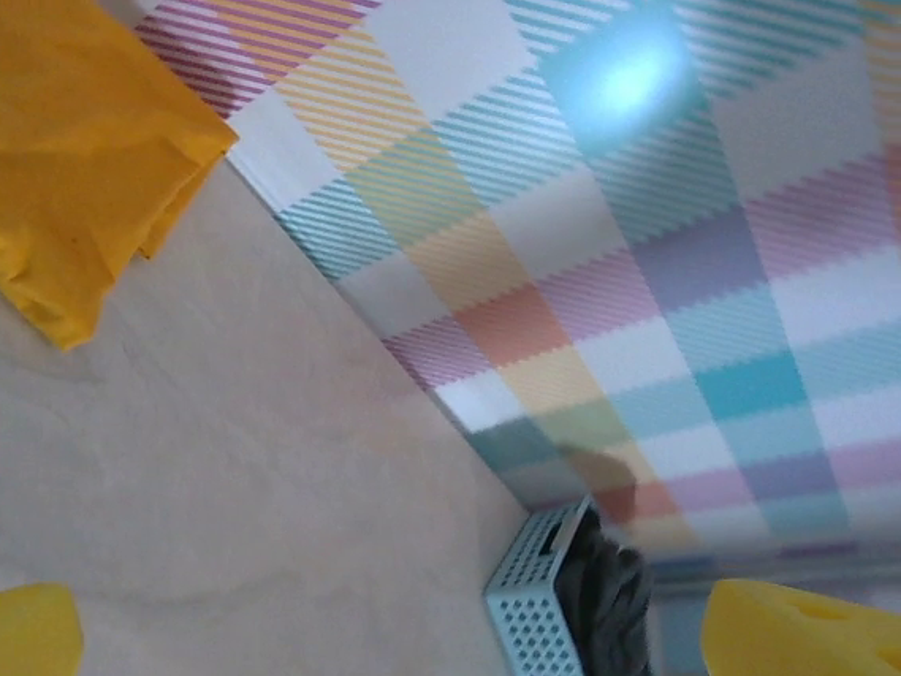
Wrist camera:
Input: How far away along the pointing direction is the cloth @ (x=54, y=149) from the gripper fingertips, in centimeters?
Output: 31.1 centimeters
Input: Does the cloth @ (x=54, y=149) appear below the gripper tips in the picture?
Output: no
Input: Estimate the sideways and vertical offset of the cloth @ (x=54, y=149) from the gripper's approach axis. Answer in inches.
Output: left 7.5 inches / up 1.4 inches
